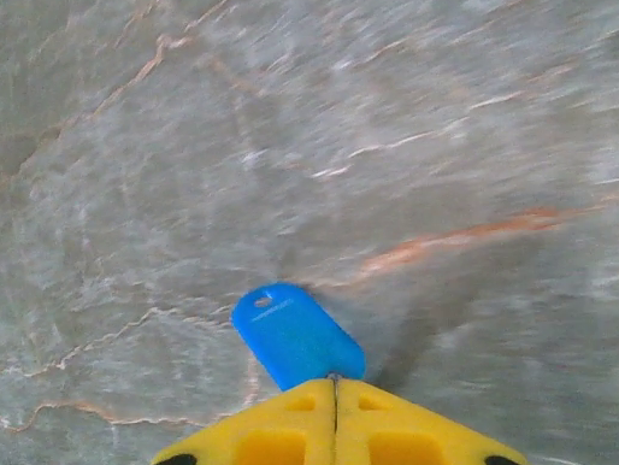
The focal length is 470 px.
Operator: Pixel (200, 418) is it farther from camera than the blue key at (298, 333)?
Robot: yes
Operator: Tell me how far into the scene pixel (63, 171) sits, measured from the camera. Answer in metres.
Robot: approximately 0.181 m
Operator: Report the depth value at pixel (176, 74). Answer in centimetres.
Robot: approximately 15.9 cm
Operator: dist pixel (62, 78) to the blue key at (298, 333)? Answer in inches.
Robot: approximately 5.3 in
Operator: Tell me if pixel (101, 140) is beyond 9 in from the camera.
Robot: no
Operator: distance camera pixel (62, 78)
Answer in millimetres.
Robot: approximately 181 mm
